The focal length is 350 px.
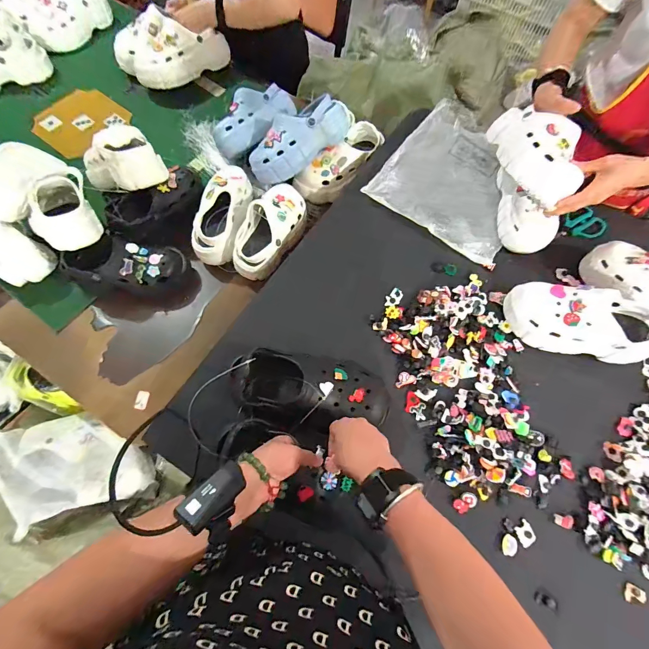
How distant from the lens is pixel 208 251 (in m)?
0.770

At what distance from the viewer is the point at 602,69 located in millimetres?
657

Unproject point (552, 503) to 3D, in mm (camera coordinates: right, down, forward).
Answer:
(372, 293, 563)

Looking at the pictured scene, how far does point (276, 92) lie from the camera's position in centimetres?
86.8

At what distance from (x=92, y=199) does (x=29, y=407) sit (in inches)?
23.07

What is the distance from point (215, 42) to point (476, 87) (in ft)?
4.668

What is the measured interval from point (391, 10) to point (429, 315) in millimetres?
2199

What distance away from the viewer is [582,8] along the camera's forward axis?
0.645 meters

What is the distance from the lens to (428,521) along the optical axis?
1.159ft

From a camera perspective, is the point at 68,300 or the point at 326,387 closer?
the point at 326,387

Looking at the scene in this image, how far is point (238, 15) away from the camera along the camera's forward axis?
0.964 meters

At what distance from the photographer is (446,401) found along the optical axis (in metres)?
0.619

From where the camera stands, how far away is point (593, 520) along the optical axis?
0.554 m

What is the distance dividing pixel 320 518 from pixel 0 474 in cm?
75.8

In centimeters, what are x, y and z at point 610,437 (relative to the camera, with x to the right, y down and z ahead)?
(50.3, 19.8, 60.7)

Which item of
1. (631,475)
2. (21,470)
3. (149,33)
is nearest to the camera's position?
(631,475)

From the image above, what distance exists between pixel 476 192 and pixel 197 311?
694 mm

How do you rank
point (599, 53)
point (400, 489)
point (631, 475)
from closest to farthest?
point (400, 489)
point (631, 475)
point (599, 53)

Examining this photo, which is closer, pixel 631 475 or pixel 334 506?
pixel 334 506

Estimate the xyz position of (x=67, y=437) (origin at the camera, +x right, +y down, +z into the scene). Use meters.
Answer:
(-0.625, 0.275, 0.834)

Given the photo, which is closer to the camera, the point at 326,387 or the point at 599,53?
the point at 326,387

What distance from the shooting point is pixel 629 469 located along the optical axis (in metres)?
0.578

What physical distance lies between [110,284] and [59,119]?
570 millimetres
